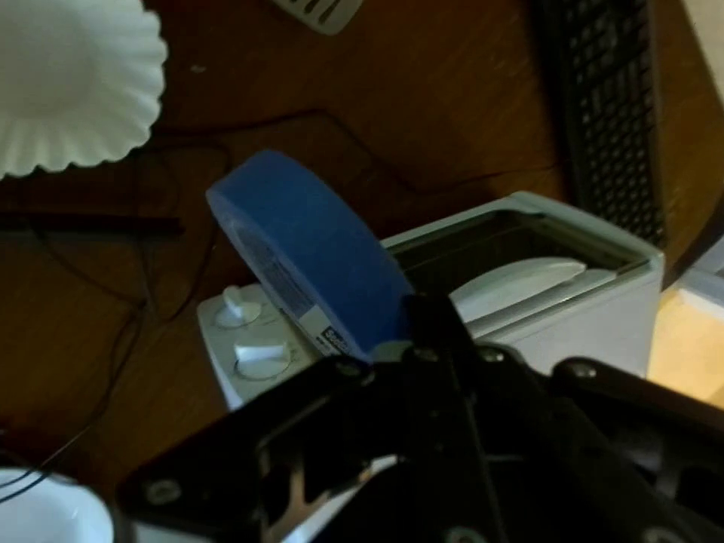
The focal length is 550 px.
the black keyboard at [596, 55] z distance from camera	560 mm
